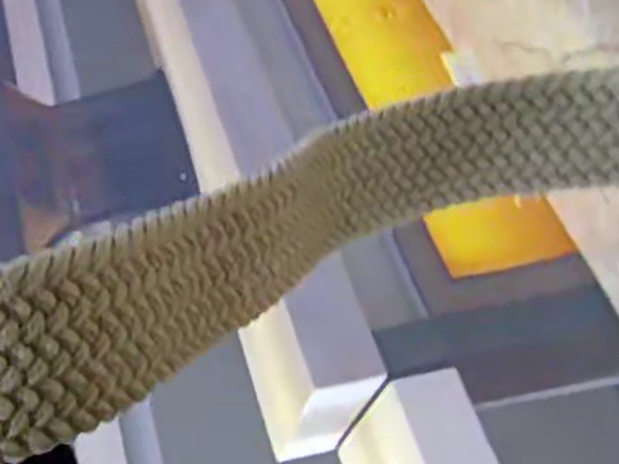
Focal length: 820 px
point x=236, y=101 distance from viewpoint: 0.56 metres
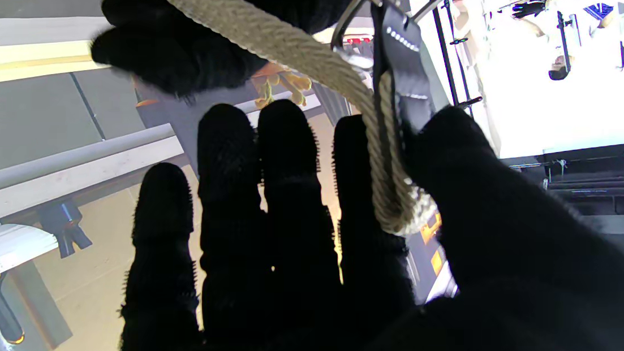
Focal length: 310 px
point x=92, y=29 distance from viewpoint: 0.37 metres
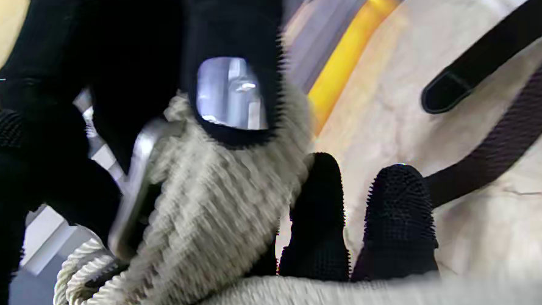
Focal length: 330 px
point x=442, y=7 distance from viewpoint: 0.54 metres
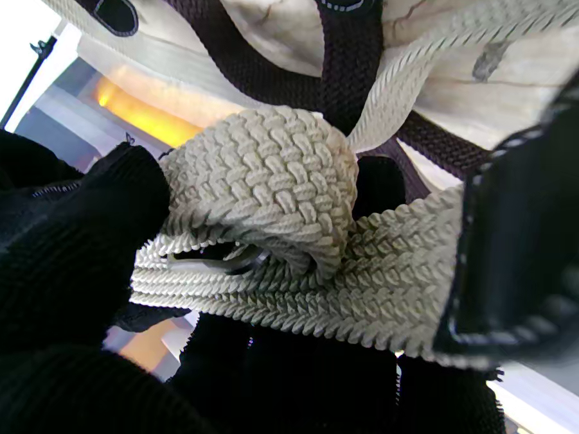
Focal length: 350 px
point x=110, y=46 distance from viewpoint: 0.36 metres
